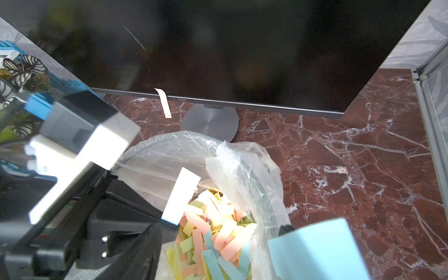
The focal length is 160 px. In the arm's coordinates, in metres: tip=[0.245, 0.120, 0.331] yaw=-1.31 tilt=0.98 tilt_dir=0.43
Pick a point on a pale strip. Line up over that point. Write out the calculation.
Pale strip: at (180, 196)
Where the gripper would land: (248, 231)
Error right in the image ≈ -0.052 m
Error up in the image ≈ 0.028 m
Image right, in the arm's axes = (cos(yaw), sin(yaw)) = (cos(-1.31), sin(-1.31)) = (0.258, -0.966)
Image up, in the arm's axes = (-sin(yaw), cos(yaw)) = (0.966, 0.258)
Move = error right × image right + error up × image up = -0.052 × (0.258, -0.966) + 0.028 × (0.966, 0.258) = (0.014, 0.057) m
Goal = tip + move = (0.245, 0.120) + (0.014, 0.057) = (0.259, 0.177) m
Distance to move = √(0.014² + 0.057²) = 0.059 m
Lined up to begin with (within 0.02 m)? 0.059 ≥ 0.02, so no
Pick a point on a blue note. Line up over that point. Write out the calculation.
Blue note: at (315, 249)
Where the gripper would land: (248, 231)
Error right in the image ≈ 0.043 m
Error up in the image ≈ -0.005 m
Image right, in the arm's axes = (cos(yaw), sin(yaw)) = (cos(-1.31), sin(-1.31)) = (0.258, -0.966)
Image up, in the arm's axes = (-sin(yaw), cos(yaw)) = (0.966, 0.258)
Move = error right × image right + error up × image up = 0.043 × (0.258, -0.966) + (-0.005) × (0.966, 0.258) = (0.006, -0.043) m
Goal = tip + move = (0.245, 0.120) + (0.006, -0.043) = (0.251, 0.077) m
Distance to move = √(0.006² + (-0.043)²) = 0.043 m
Lined up to begin with (within 0.02 m)? 0.043 ≥ 0.02, so no
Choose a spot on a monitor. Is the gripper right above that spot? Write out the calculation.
Monitor: at (218, 48)
Where the gripper would land: (248, 231)
Error right in the image ≈ -0.011 m
Error up in the image ≈ 0.209 m
Image right, in the arm's axes = (cos(yaw), sin(yaw)) = (cos(-1.31), sin(-1.31)) = (0.258, -0.966)
Image up, in the arm's axes = (-sin(yaw), cos(yaw)) = (0.966, 0.258)
Move = error right × image right + error up × image up = -0.011 × (0.258, -0.966) + 0.209 × (0.966, 0.258) = (0.199, 0.065) m
Goal = tip + move = (0.245, 0.120) + (0.199, 0.065) = (0.444, 0.185) m
Distance to move = √(0.199² + 0.065²) = 0.209 m
Lined up (within 0.02 m)? 0.209 ≥ 0.02, so no
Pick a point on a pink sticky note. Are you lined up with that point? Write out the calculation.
Pink sticky note: at (163, 105)
Where the gripper would land: (248, 231)
Error right in the image ≈ -0.175 m
Error up in the image ≈ 0.247 m
Image right, in the arm's axes = (cos(yaw), sin(yaw)) = (cos(-1.31), sin(-1.31)) = (0.258, -0.966)
Image up, in the arm's axes = (-sin(yaw), cos(yaw)) = (0.966, 0.258)
Move = error right × image right + error up × image up = -0.175 × (0.258, -0.966) + 0.247 × (0.966, 0.258) = (0.193, 0.233) m
Goal = tip + move = (0.245, 0.120) + (0.193, 0.233) = (0.438, 0.353) m
Distance to move = √(0.193² + 0.233²) = 0.303 m
Lined up (within 0.02 m)? 0.303 ≥ 0.02, so no
